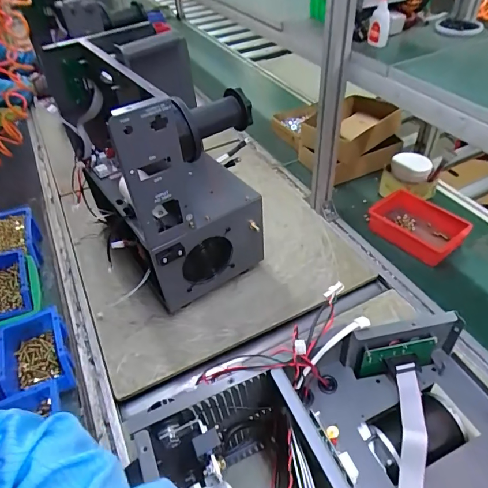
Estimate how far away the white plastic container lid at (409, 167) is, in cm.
102.5
